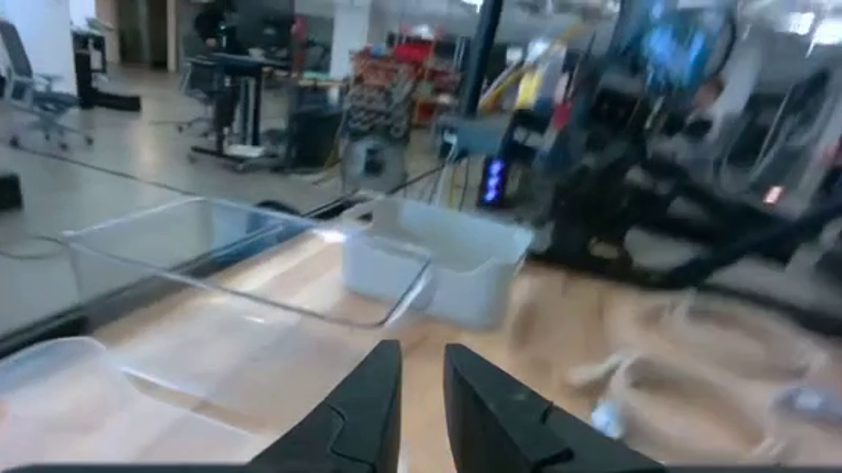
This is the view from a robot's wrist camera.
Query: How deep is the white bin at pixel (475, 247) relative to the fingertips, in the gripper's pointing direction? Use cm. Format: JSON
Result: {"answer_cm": 40}
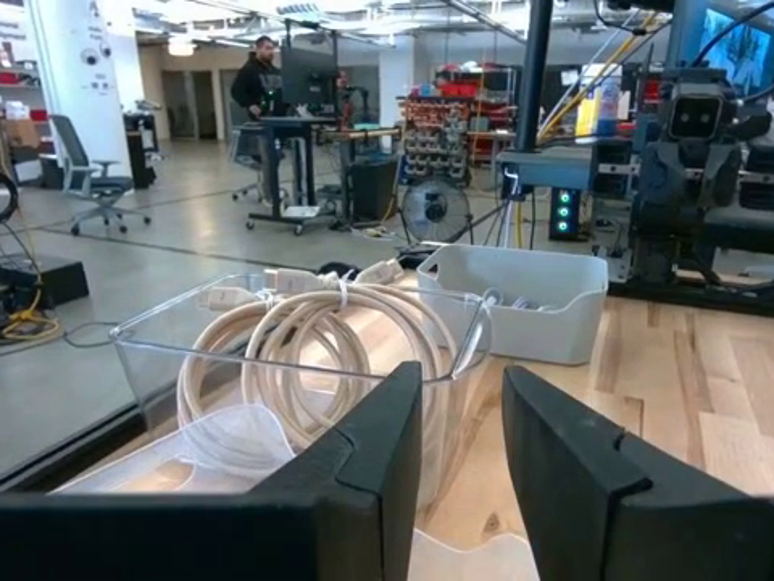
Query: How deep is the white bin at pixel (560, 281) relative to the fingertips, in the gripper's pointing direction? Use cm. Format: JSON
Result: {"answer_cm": 37}
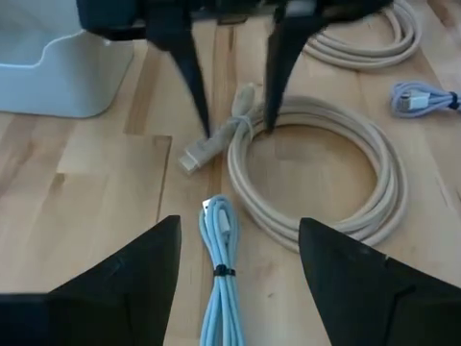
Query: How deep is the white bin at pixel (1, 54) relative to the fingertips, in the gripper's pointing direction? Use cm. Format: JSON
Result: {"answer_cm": 25}
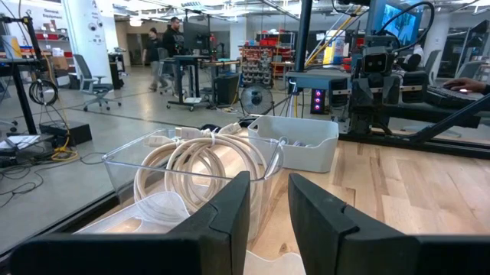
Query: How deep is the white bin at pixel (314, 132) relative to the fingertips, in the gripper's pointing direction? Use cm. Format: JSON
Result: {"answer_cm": 37}
